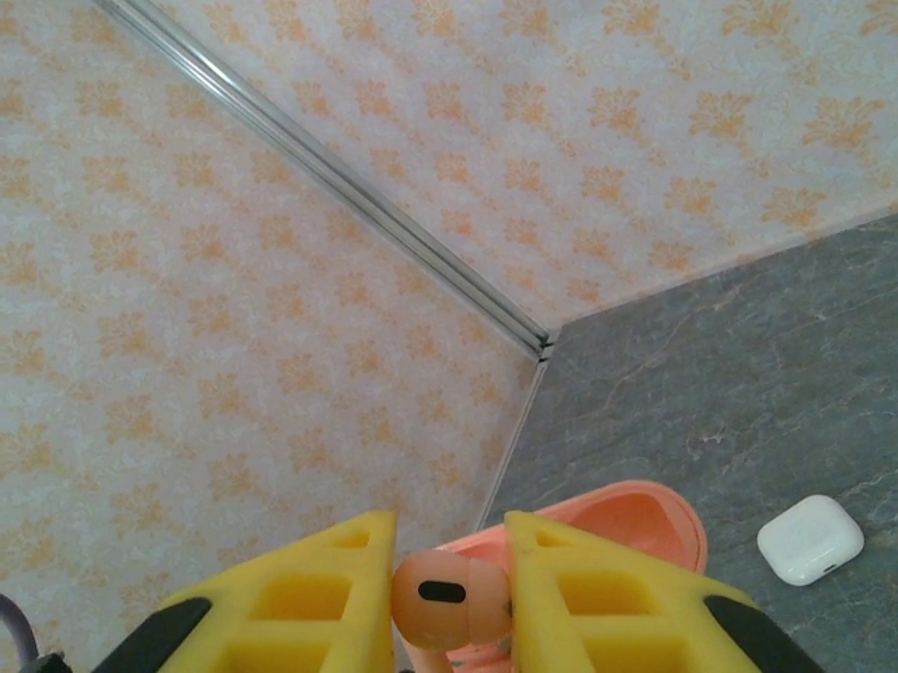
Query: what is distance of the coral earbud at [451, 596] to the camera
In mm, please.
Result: It's 81 millimeters away.
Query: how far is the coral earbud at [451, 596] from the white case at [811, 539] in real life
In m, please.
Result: Looks like 0.370 meters.
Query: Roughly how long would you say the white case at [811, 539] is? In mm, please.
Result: Estimated 59 millimeters.
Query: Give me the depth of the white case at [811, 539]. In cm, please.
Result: I'd say 35.3 centimeters.
